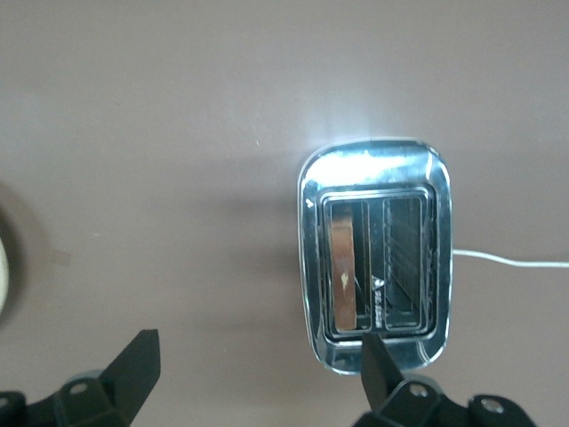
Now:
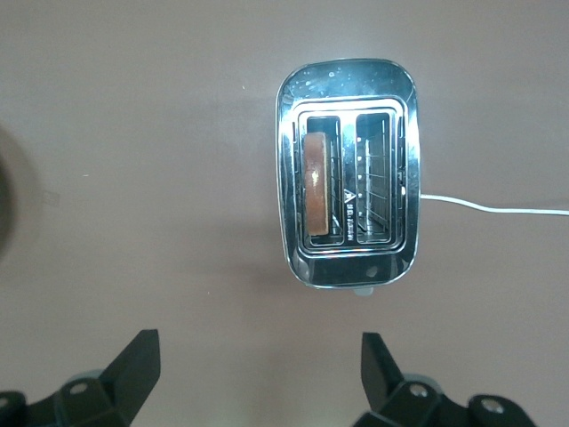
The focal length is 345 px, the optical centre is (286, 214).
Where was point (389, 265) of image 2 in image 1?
[419, 351]
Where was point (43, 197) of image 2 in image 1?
[53, 256]
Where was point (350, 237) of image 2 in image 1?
[378, 325]
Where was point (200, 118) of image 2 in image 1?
[213, 176]
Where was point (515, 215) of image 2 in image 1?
[542, 269]
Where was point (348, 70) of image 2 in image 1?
[375, 154]
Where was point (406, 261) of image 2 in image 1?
[437, 347]
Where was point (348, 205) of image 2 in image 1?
[377, 291]
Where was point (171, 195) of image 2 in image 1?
[184, 253]
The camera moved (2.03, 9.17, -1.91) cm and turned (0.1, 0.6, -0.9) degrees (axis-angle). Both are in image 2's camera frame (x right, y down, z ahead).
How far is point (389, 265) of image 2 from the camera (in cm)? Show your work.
Match in image 1: (419, 351)
Lens distortion: small
Corrected for the turn = (419, 351) rotated by (-0.1, -0.6, 0.9) degrees = (413, 353)
Disparity in y = 353 - 265 = 88 px
Pixels from centre = 353 - 214 = 139 px
Depth = (focal length * move down - pixels from centre * move ahead) / disparity = (345 * 9.17 - 139 * (-1.91)) / 88 = (3163.65 - (-265.49)) / 88 = 3429.14 / 88 = 39.0 cm
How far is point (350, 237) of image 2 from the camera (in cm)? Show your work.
Match in image 1: (378, 325)
Lens distortion: small
Corrected for the turn = (378, 325) rotated by (-0.1, -0.6, 0.9) degrees = (372, 327)
Disparity in y = 327 - 237 = 90 px
Pixels from centre = 327 - 214 = 113 px
Depth = (focal length * move down - pixels from centre * move ahead) / disparity = (345 * 9.17 - 113 * (-1.91)) / 90 = (3163.65 - (-215.83)) / 90 = 3379.48 / 90 = 37.5 cm
